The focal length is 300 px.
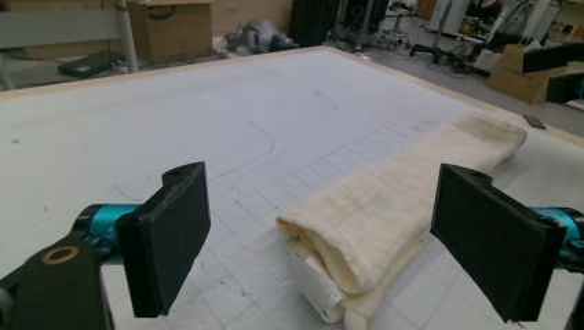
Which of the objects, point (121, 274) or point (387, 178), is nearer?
point (121, 274)

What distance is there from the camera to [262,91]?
0.405 m

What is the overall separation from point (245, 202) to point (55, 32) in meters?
1.848

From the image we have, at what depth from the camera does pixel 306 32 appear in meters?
2.987

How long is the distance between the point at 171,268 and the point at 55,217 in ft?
0.577

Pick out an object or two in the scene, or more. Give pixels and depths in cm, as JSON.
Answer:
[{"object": "cloth", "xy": [405, 200], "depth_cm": 22.3}]

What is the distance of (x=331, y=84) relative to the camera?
0.460 m

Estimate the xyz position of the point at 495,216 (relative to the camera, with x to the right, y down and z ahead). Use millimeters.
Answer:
(50, 13, 73)

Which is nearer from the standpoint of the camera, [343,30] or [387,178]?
[387,178]

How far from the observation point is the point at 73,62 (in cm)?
197.0

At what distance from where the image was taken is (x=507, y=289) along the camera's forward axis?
69 millimetres

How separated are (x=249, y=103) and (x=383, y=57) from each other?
3.214m

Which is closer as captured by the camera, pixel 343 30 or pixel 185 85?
pixel 185 85

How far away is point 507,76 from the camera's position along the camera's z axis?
2.778 meters

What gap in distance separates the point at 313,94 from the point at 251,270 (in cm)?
29.2

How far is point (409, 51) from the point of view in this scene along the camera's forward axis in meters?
3.447

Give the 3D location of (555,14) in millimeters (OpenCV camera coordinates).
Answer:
(2599, -1490, 2937)

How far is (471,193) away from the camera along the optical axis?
8.2 centimetres
